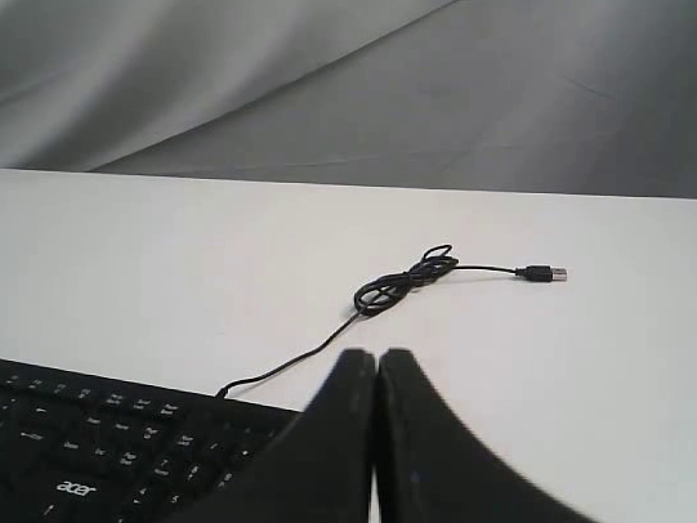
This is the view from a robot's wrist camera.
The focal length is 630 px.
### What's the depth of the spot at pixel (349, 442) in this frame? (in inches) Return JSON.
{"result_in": 3.2}

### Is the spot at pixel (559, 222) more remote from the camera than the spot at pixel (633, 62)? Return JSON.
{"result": false}

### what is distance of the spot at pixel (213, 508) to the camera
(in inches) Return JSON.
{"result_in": 2.6}

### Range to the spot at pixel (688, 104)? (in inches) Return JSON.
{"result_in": 34.9}

